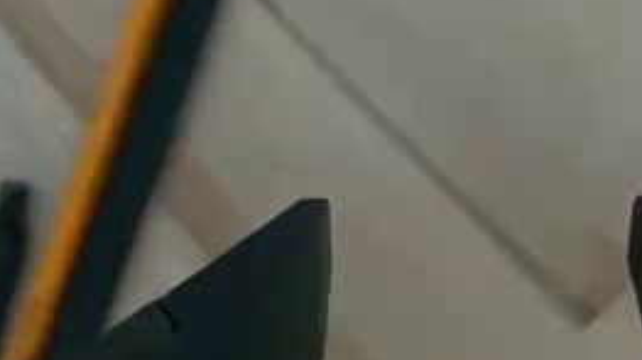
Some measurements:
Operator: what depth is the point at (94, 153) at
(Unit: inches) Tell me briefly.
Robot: The point at (94, 153) appears at a camera distance of 6.9 inches.
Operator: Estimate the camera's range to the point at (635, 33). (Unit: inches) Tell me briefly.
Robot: The point at (635, 33) lies at roughly 5.8 inches from the camera.
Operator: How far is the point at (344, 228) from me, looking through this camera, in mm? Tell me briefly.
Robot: In this image, the depth of the point at (344, 228) is roughly 165 millimetres.
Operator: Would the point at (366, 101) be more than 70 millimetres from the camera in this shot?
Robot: Yes
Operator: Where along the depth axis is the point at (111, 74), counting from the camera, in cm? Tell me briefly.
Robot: Looking through the camera, the point at (111, 74) is about 17.6 centimetres away.
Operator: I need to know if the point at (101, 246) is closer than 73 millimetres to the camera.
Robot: No
